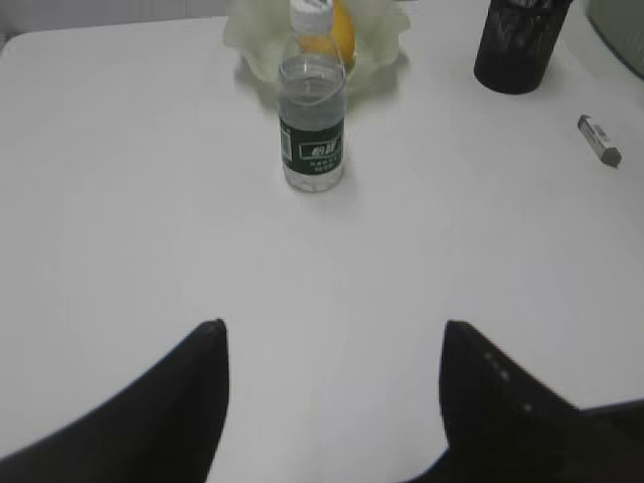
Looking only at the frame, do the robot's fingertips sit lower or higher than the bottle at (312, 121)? lower
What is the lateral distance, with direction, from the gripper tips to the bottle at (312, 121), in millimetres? 12 millimetres to the left
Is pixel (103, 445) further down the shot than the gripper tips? yes
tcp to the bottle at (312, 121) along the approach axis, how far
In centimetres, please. 31.1 centimetres
